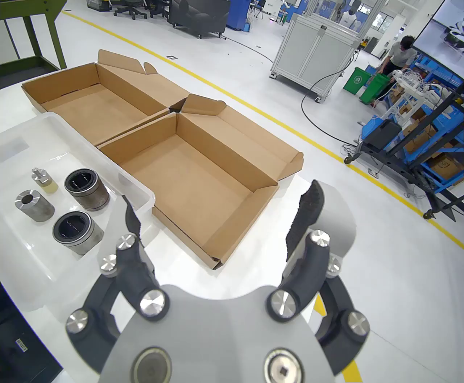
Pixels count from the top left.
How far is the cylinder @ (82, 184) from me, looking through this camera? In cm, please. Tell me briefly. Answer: In this image, the depth of the cylinder @ (82, 184) is roughly 30.9 centimetres.
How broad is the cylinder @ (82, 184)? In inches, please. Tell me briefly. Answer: The real-world width of the cylinder @ (82, 184) is close to 2.2 inches.
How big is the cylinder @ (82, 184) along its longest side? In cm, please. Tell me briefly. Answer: Measured along its longest side, the cylinder @ (82, 184) is about 8.3 centimetres.
